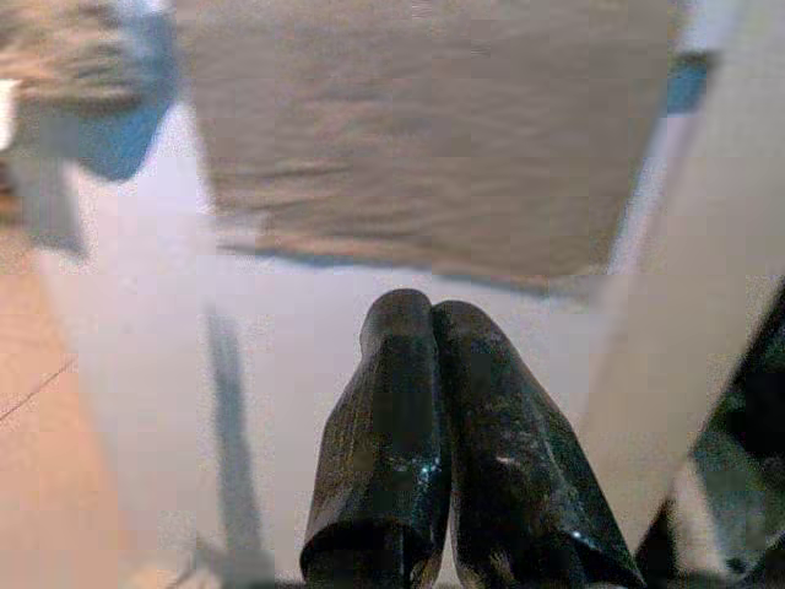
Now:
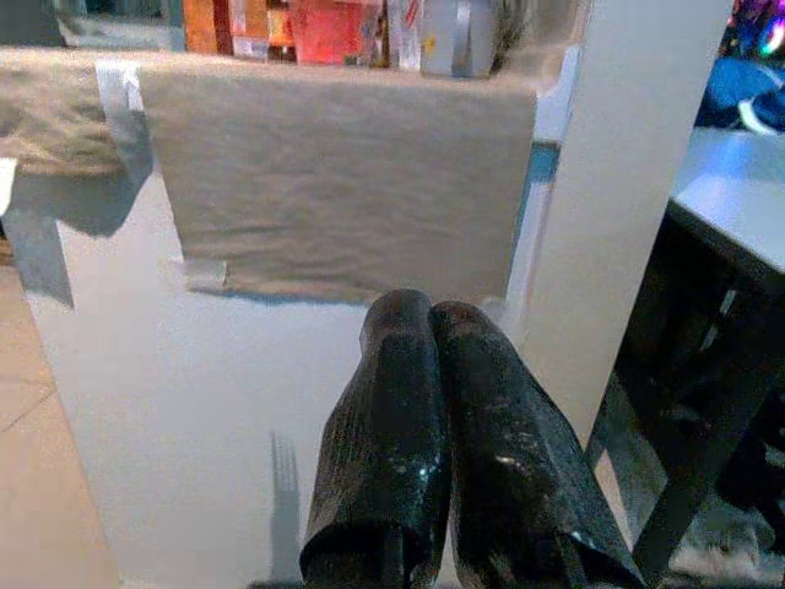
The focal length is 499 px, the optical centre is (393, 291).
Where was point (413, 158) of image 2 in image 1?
[513, 77]
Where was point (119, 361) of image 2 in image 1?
[141, 329]
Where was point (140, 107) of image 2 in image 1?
[161, 7]
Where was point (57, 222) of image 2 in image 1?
[66, 162]
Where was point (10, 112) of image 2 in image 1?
[7, 15]
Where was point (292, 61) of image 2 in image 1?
out of view
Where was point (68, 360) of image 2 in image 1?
[84, 326]
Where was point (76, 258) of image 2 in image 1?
[91, 207]
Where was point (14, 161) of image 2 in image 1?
[14, 83]
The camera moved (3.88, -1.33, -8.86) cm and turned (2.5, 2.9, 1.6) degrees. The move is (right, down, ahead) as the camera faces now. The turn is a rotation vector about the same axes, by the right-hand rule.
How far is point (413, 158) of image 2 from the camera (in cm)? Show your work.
Match in image 1: (513, 77)
Lens distortion: small
With the camera's turn undone = (513, 77) rotated by (-2.5, -2.9, -1.6) degrees = (479, 102)
Disparity in x = 479 - 413 = 66 px
Pixels from centre = 479 - 393 = 86 px
Depth = (focal length * move right - pixels from centre * move ahead) / disparity = (499 * 3.88 - 86 * (-8.86)) / 66 = (1936.12 - (-761.96)) / 66 = 2698.08 / 66 = 40.9 cm
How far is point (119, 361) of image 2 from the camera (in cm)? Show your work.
Match in image 1: (141, 329)
Lens distortion: small
With the camera's turn undone = (141, 329) rotated by (-2.5, -2.9, -1.6) degrees = (109, 360)
Disparity in x = 109 - 119 = -10 px
Pixels from centre = 109 - 393 = -284 px
Depth = (focal length * move right - pixels from centre * move ahead) / disparity = (499 * 3.88 - (-284) * (-8.86)) / (-10) = (1936.12 - 2516.24) / (-10) = -580.12 / (-10) = 58.0 cm
